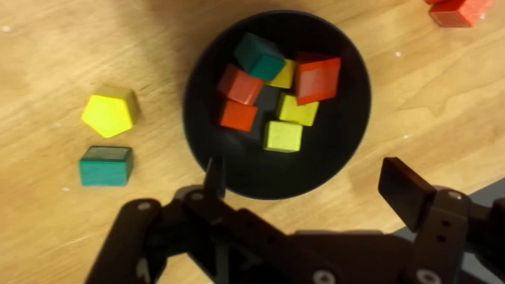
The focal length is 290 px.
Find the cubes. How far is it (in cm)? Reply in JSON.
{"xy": [299, 111], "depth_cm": 29.6}
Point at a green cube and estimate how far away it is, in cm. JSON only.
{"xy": [259, 56], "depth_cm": 24.5}
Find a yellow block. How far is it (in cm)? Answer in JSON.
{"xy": [107, 116], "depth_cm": 24.9}
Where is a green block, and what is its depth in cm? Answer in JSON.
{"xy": [104, 171], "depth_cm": 27.1}
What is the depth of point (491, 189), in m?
0.434
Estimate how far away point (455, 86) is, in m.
0.352
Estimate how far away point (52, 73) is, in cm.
26.5
